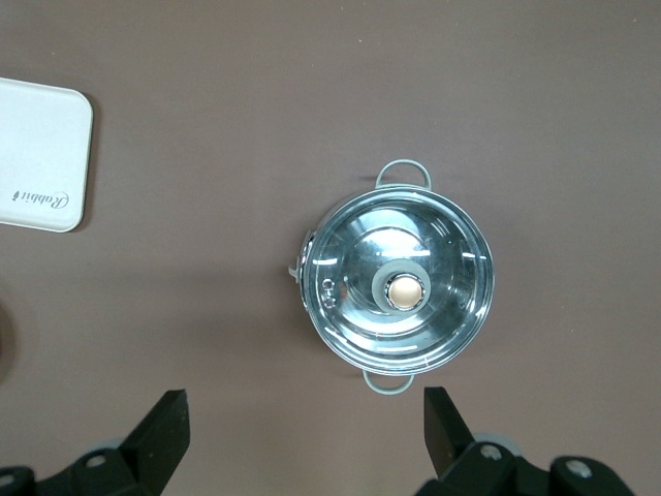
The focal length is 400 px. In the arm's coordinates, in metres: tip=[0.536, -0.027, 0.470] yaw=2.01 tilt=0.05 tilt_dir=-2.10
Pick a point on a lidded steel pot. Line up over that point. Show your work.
Lidded steel pot: at (397, 284)
Spot straight below the gripper: (330, 268)
Gap right in the image ≈ 0.078 m
Gap up in the image ≈ -0.003 m
Image right, in the arm's axes = (cos(yaw), sin(yaw)) = (cos(2.01), sin(2.01)) = (-0.425, 0.905)
Image up, in the arm's axes = (-sin(yaw), cos(yaw)) = (-0.905, -0.425)
Move = gap right × image right + gap up × image up = 0.078 × (-0.425, 0.905) + (-0.003) × (-0.905, -0.425) = (-0.030, 0.072) m
Goal = tip + move = (0.536, -0.027) + (-0.030, 0.072) = (0.506, 0.045) m
Length of the move = √((-0.030)² + 0.072²) = 0.078 m
Already lined up (within 0.02 m)? 0.078 ≥ 0.02, so no
